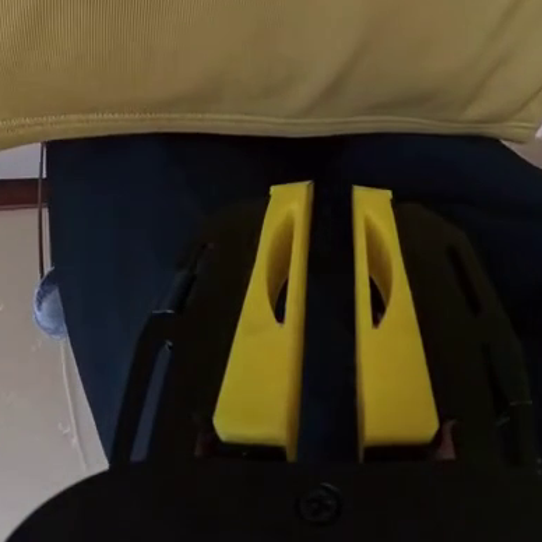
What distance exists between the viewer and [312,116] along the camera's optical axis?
0.214 meters

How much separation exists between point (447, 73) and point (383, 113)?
49 millimetres

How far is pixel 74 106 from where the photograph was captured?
0.557 feet

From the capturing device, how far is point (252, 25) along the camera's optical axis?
0.153 meters

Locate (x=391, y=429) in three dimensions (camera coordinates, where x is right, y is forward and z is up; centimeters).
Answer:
(2.0, 6.6, -2.9)

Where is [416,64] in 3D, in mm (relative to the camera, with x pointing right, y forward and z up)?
(82, 193, 117)

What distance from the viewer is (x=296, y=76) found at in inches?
7.21

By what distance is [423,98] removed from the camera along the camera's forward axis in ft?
0.715

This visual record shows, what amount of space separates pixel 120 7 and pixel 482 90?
0.229 m

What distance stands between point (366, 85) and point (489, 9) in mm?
91

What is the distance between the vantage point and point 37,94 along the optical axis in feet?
0.512

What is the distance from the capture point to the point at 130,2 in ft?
0.428

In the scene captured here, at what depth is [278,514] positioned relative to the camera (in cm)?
5.3

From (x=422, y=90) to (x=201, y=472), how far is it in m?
0.232

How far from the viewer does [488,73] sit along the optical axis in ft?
0.690

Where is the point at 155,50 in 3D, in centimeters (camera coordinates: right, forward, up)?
(-5.4, 15.3, 9.3)

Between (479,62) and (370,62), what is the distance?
0.272 feet

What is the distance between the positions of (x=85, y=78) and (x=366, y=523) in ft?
0.616
